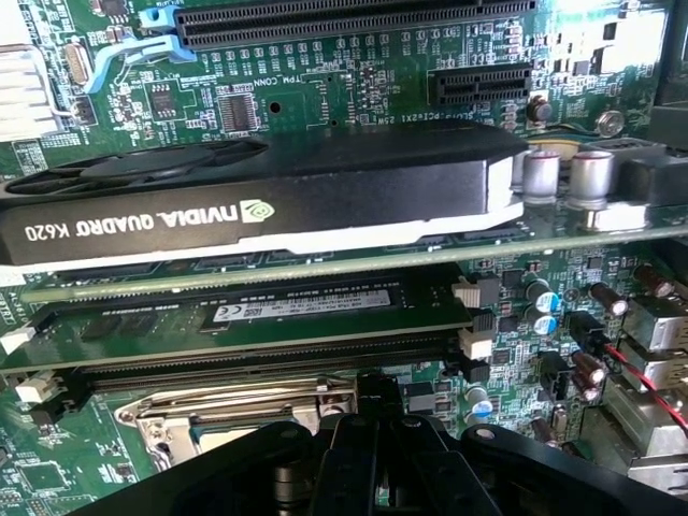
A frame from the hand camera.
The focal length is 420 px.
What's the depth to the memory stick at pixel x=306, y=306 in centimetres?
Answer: Approximately 12.9cm.
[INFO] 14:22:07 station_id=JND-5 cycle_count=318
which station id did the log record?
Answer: The log recorded station id JND-5.
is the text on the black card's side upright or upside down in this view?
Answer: Upside down
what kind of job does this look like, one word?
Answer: Assembly
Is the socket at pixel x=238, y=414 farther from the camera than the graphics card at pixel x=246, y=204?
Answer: Yep.
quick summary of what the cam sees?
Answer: A dark gripper reaches over a green computer motherboard fitted with an NVIDIA Quadro K620 graphics card and a memory stick.
